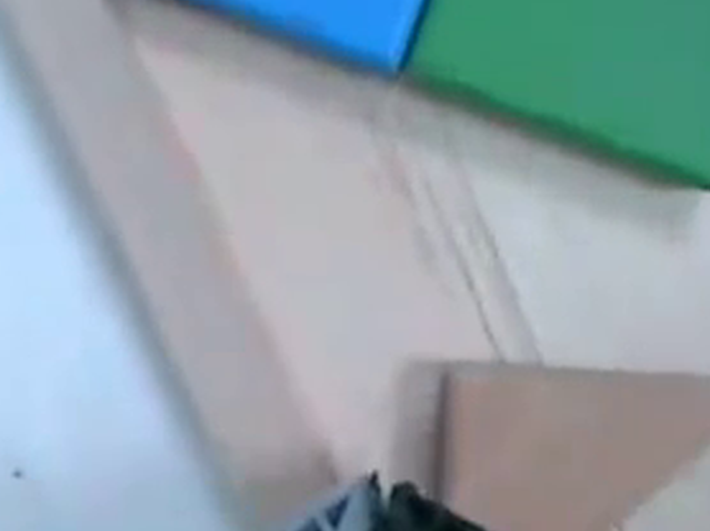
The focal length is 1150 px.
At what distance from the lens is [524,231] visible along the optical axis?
0.429 ft

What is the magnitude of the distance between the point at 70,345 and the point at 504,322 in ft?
0.164

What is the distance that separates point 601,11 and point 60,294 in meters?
0.068

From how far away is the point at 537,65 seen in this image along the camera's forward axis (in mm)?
120

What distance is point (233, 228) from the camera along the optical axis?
132 millimetres

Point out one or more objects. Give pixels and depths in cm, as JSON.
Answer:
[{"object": "square wooden tray", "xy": [70, 39], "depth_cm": 12.5}, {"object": "pale wood-coloured triangle", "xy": [591, 432], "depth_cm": 13.1}]

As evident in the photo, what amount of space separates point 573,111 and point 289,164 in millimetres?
33

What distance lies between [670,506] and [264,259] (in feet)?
0.181

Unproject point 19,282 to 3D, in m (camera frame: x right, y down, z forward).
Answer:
(-0.038, 0.002, 0.136)

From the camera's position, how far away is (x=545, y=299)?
0.430 ft

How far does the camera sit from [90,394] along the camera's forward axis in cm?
13.6

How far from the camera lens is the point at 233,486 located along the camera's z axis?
13.5cm

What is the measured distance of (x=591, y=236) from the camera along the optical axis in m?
0.130

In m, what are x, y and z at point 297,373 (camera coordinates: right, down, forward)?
(-0.007, 0.013, 0.133)

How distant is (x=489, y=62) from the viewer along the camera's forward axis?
121 millimetres
